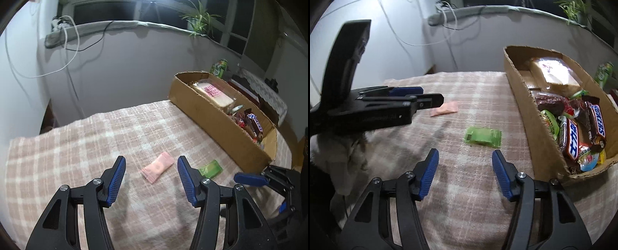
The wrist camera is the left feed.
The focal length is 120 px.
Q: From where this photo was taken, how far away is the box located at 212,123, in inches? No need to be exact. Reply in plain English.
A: Roughly 7 in.
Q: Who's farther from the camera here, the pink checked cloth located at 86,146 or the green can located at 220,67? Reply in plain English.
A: The green can lies farther out.
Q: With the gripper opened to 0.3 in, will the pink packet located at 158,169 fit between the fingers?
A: no
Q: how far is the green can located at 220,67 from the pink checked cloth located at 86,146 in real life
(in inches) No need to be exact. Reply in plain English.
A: Approximately 37 in.
